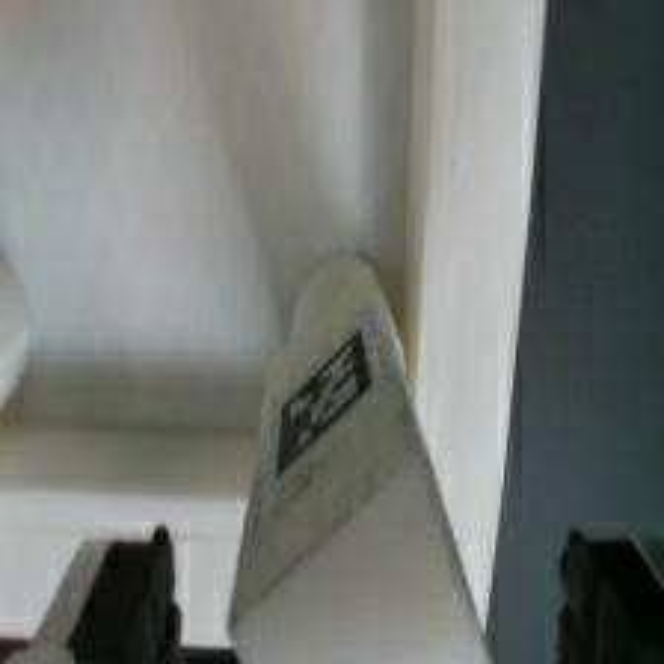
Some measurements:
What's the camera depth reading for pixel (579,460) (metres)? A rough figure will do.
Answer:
0.17 m.
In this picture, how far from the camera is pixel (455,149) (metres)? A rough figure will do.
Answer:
Depth: 0.12 m.
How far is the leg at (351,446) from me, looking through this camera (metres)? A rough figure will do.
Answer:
The depth is 0.07 m.
